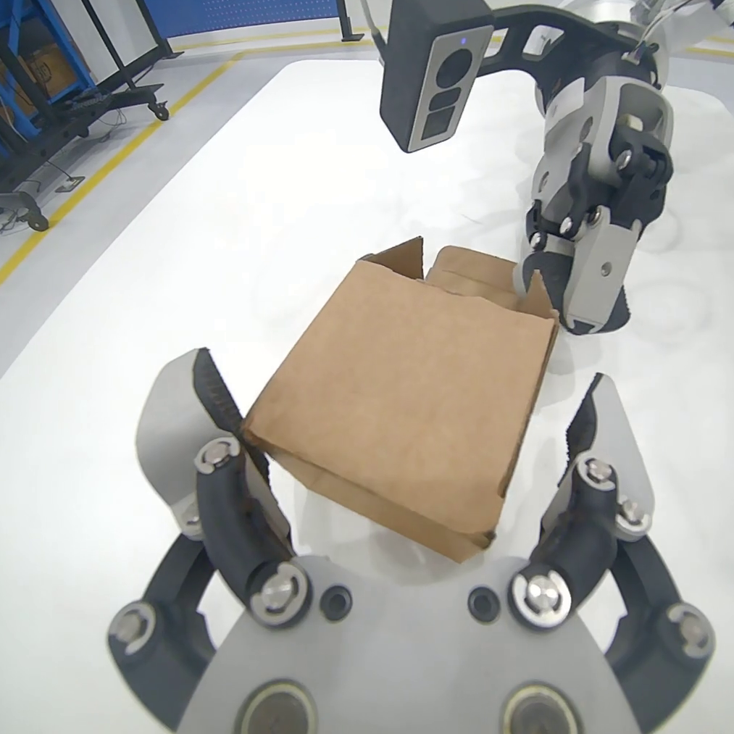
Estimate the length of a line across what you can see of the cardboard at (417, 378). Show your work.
Physical size ≈ 7.7 cm
Edge pixels: (309, 326), (524, 431)
Size in pixels = √((524 - 309)² + (431 - 326)²) = 239 px
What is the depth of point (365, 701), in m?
0.05
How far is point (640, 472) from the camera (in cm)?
8.9
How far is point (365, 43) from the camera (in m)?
2.36
